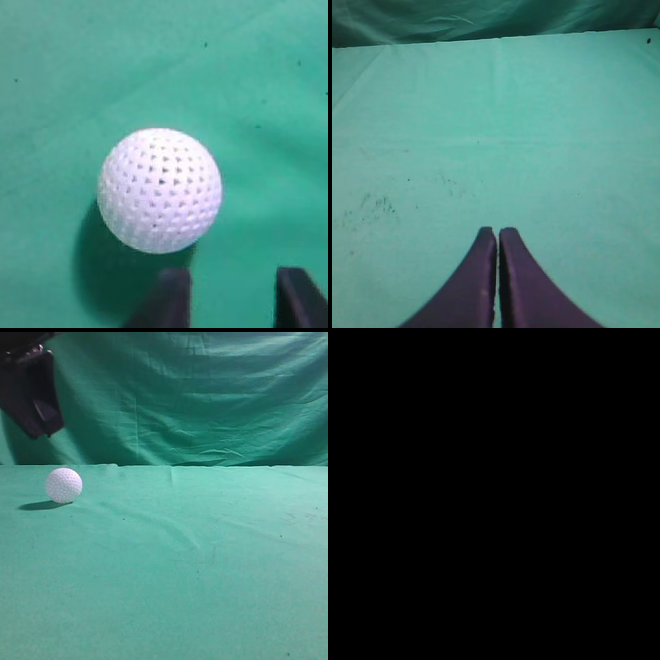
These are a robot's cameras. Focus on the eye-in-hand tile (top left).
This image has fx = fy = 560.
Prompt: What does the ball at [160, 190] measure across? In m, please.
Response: 0.039 m.

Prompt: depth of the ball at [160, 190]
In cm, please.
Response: 16.6 cm.

